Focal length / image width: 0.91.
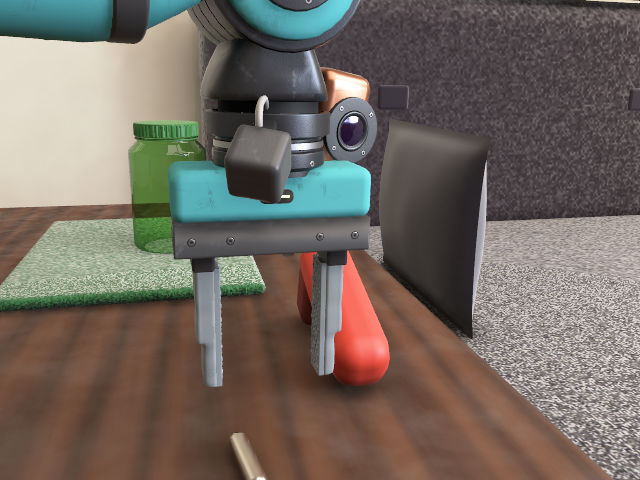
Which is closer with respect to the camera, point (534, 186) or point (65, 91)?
point (65, 91)

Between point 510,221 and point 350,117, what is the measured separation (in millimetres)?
1268

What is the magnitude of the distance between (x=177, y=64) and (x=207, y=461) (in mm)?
1310

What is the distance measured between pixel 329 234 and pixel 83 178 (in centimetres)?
134.3

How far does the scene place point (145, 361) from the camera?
489mm

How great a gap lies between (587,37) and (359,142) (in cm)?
137.5

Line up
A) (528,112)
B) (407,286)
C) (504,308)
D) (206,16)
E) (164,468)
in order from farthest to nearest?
(528,112) → (407,286) → (504,308) → (164,468) → (206,16)

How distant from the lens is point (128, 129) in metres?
1.512

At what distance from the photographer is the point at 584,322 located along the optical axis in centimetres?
88.9

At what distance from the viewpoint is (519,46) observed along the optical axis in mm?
1453

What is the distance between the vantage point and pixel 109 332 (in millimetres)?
544

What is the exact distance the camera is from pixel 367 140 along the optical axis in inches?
14.49

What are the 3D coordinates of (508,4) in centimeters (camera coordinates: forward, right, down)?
(144.4, 46.3, -57.8)

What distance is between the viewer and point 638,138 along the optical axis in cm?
159.9

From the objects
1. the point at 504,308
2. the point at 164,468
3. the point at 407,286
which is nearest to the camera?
the point at 164,468

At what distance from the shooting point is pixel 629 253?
49.46 inches

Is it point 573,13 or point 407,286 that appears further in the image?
point 573,13

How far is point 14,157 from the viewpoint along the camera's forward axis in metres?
1.467

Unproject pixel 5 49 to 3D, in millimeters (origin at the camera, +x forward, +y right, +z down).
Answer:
(1402, -750, -454)

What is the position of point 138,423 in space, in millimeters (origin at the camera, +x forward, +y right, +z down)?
(401, -124, 125)

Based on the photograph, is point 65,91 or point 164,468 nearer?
point 164,468

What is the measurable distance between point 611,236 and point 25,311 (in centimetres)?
127.6

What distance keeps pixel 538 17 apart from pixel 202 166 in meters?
1.378
